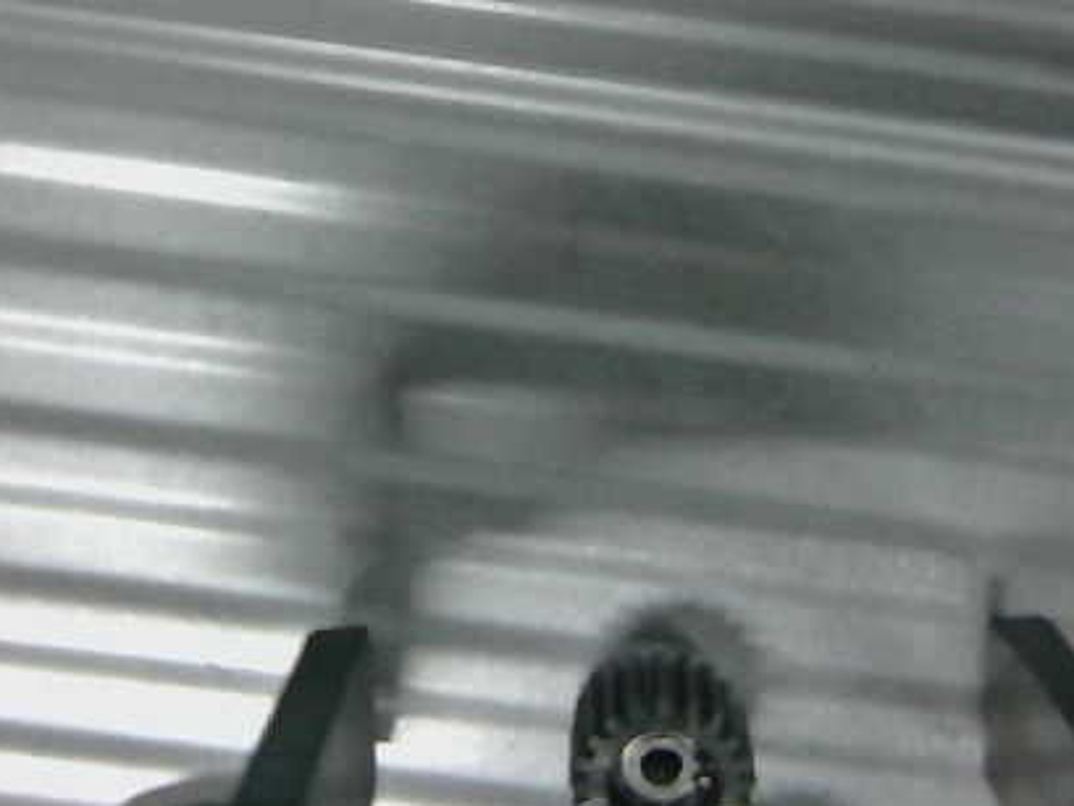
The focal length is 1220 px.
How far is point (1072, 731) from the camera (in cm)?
12.2
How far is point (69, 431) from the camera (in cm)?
14.6
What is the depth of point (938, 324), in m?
0.144
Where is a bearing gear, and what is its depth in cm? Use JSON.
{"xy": [663, 749], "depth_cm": 14.4}
